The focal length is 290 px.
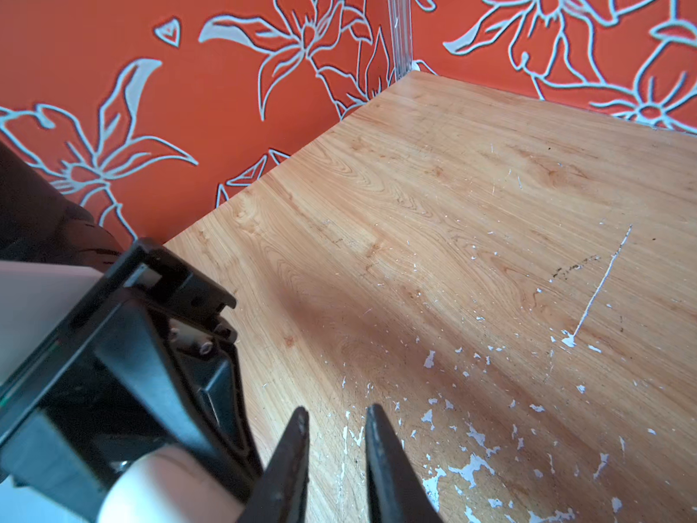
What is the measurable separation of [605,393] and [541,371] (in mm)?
50

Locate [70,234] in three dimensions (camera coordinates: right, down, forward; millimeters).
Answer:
(-158, -15, 160)

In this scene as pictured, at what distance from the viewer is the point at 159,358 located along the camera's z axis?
106mm

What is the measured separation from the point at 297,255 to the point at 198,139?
0.32 m

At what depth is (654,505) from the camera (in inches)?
9.35

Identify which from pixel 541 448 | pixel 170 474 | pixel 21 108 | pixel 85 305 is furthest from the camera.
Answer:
pixel 21 108

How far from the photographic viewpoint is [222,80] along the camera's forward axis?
20.98 inches

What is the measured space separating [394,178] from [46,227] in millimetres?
457

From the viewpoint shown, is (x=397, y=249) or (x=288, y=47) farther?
(x=288, y=47)

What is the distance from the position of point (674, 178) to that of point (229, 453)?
57.0 centimetres

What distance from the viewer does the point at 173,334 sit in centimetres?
12.0

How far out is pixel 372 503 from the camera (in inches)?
3.40

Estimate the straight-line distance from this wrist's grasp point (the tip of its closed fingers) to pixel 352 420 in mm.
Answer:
246

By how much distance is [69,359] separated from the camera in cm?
10.6

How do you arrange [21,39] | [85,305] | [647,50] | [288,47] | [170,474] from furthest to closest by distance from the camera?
1. [288,47]
2. [647,50]
3. [21,39]
4. [85,305]
5. [170,474]

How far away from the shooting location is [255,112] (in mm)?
601

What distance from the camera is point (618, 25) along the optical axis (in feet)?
1.43

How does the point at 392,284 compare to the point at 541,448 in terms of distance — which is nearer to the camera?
the point at 541,448

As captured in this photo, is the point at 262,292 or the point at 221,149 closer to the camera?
the point at 262,292

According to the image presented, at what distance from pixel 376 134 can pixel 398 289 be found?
0.35 meters

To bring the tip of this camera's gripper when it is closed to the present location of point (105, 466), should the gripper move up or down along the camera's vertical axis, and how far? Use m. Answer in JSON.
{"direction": "down", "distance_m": 0.019}

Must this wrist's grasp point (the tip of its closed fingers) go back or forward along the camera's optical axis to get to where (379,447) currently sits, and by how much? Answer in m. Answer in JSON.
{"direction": "back", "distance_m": 0.021}

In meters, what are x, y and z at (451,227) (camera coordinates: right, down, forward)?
(0.148, -0.047, 0.429)

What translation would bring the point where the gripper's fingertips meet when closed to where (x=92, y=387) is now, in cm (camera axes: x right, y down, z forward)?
(-9.8, 0.0, 1.9)

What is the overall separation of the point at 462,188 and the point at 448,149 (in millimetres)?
100

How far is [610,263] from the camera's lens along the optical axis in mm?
348

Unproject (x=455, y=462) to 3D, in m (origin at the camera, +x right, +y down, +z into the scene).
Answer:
(0.098, 0.172, 0.277)
